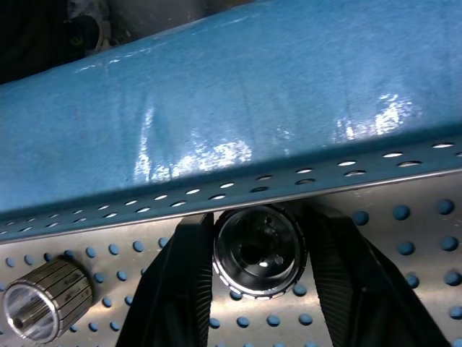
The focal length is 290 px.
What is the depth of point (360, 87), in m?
0.114
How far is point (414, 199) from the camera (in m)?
0.101
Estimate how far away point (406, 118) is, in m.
0.111
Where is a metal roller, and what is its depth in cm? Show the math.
Pixel: (48, 299)
Edges: (32, 272), (65, 331)
Apparent size = √((65 - 32)² + (331 - 272)²) = 68 px
True size ≈ 3.3 cm
Depth = focal length · true size / apparent size = 290 · 3.3 / 68 = 14.1 cm
